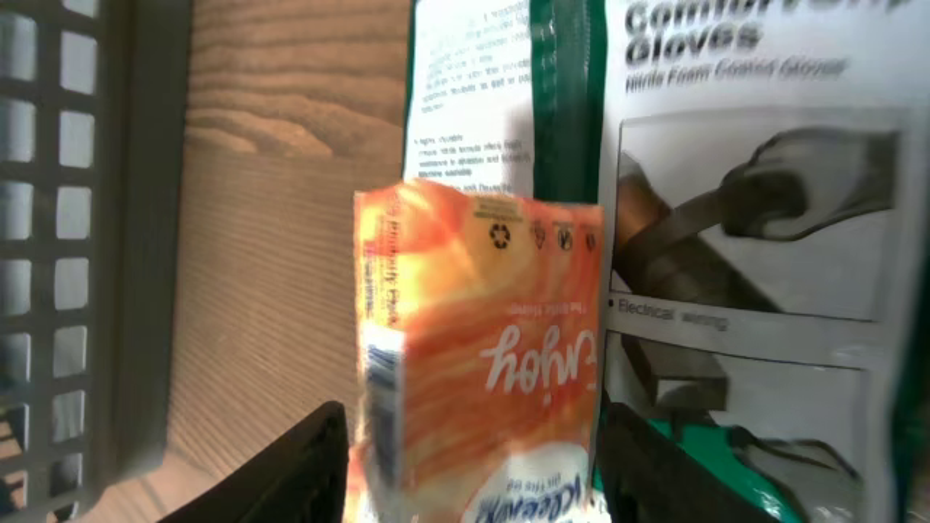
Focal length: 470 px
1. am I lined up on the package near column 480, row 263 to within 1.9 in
yep
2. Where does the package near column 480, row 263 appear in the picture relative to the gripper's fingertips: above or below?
above
